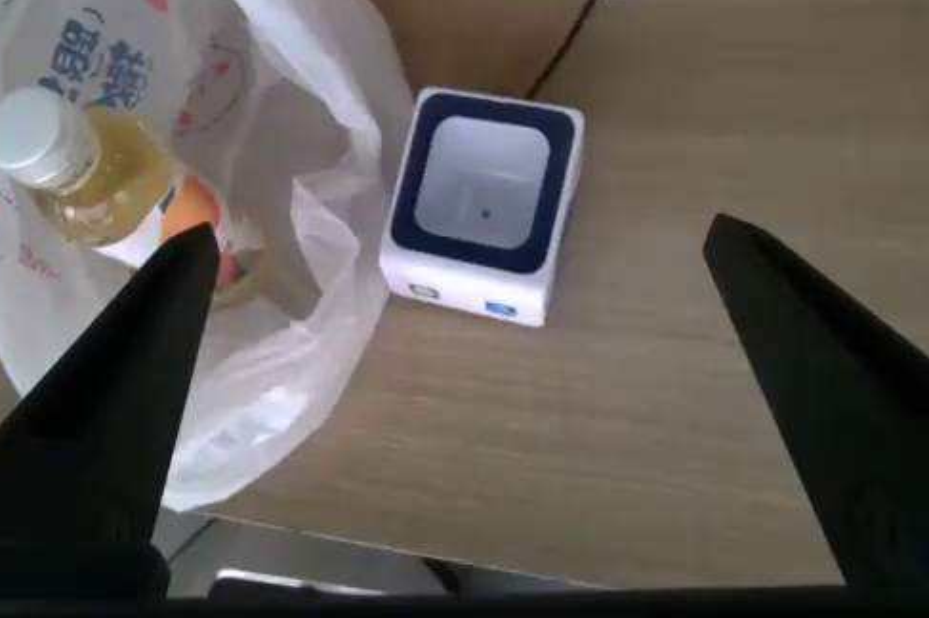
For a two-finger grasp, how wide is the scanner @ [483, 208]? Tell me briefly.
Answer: Close to 9.1 centimeters.
